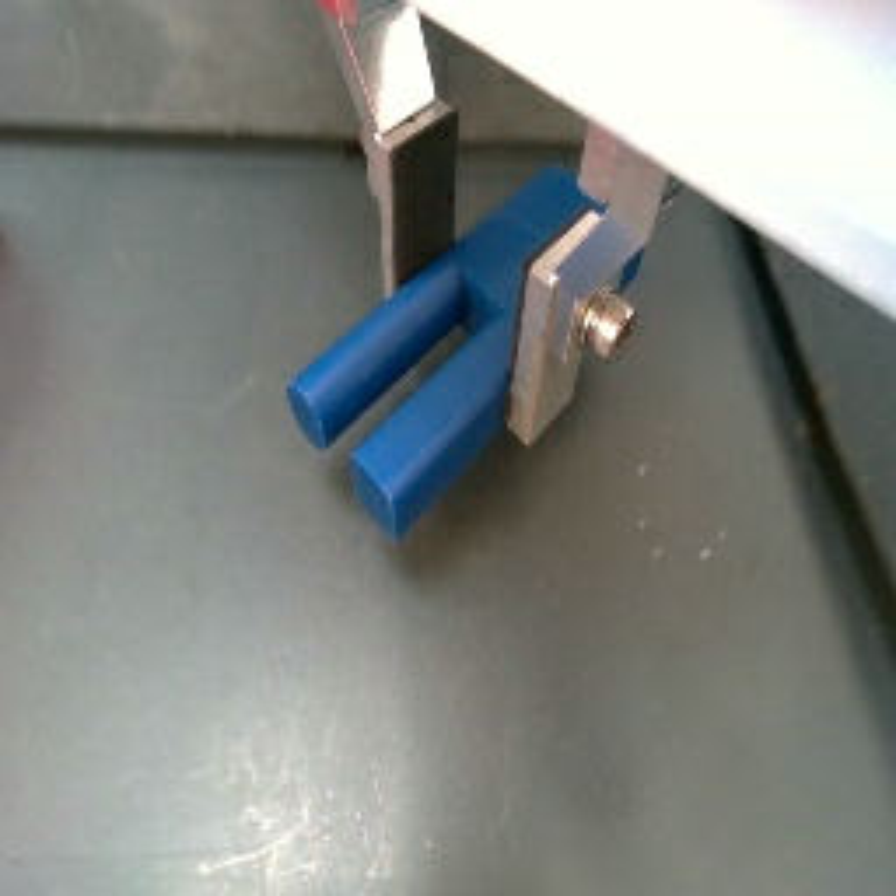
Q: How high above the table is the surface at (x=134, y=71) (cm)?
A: 2.0
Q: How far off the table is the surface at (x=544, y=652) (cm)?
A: 0.0
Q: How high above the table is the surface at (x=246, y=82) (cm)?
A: 1.9
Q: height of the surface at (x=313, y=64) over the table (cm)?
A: 2.3
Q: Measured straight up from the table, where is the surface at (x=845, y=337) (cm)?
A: 1.8
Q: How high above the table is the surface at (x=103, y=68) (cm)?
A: 2.0
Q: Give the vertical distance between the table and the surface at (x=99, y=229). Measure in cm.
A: 0.0
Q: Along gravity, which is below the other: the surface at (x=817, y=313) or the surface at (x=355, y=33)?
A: surface at (x=817, y=313)
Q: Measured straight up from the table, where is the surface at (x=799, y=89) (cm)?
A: 10.3
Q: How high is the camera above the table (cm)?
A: 13.3
